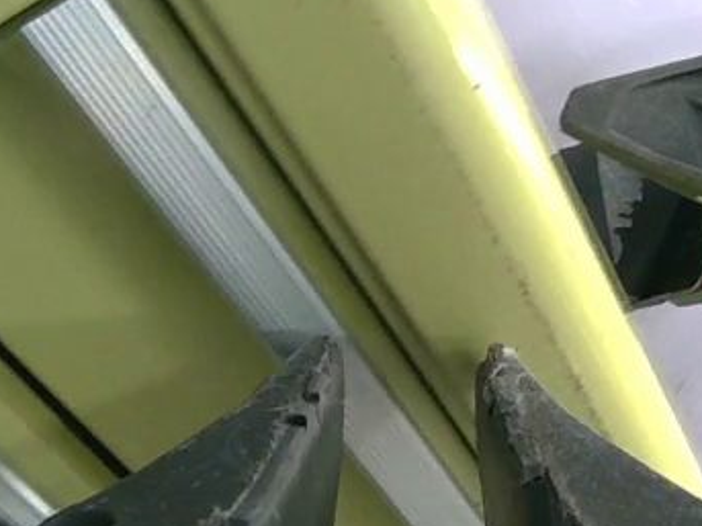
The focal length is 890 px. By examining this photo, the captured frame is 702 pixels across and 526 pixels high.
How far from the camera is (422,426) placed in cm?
15.5

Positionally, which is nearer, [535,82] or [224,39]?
[224,39]

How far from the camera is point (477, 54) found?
123 millimetres

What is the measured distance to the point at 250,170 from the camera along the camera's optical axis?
0.126 metres

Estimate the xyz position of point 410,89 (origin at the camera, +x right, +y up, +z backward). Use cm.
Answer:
(0.8, 2.3, -11.8)

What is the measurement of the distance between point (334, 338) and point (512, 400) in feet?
0.126

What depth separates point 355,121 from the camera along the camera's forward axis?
0.120 meters

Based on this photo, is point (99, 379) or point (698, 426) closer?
point (99, 379)

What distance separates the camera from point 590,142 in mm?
232

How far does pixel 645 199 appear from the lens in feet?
1.073

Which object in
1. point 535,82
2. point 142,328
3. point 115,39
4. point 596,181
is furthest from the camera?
point 535,82

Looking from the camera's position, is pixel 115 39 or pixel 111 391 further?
pixel 111 391

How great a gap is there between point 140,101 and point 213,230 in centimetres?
2.1

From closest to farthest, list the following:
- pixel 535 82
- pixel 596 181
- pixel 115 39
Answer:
pixel 115 39 → pixel 596 181 → pixel 535 82

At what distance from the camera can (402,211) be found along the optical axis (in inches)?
5.05

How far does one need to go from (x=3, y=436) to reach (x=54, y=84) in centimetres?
5.6

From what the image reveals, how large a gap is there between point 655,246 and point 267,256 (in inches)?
9.13

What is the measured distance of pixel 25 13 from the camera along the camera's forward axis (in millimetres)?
113

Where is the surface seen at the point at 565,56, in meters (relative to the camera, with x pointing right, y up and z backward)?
(0.118, 0.113, -0.476)

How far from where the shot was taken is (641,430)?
15.8cm

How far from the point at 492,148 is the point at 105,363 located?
68 mm

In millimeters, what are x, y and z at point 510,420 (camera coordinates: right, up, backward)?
(19, -19, -105)
